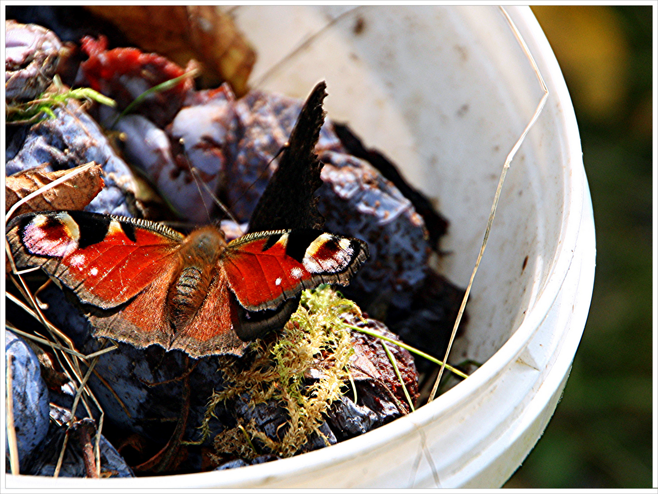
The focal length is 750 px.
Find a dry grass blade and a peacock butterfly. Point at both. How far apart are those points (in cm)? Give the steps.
Dry grass blade: at (497, 191), depth ≈ 13.3 cm
Peacock butterfly: at (196, 264), depth ≈ 13.0 cm
Difference in the image plane ≈ 5.4 cm
Depth difference = 13.3 − 13.0 = 0.3 cm
Total distance = √(difference in the image plane² + depth difference²) = √(5.4² + 0.3²) = 5.4 cm
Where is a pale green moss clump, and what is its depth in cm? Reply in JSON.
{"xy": [288, 375], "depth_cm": 12.4}
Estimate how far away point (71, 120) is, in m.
0.142
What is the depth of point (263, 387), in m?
0.125
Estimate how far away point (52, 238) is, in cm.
12.0
